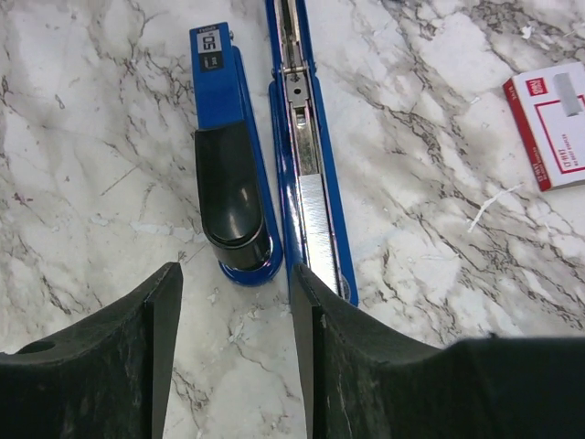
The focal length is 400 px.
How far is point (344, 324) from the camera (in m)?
0.087
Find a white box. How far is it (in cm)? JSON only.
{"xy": [573, 151], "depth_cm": 21.1}
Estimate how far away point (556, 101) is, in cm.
21.9
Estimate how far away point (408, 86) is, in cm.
24.3
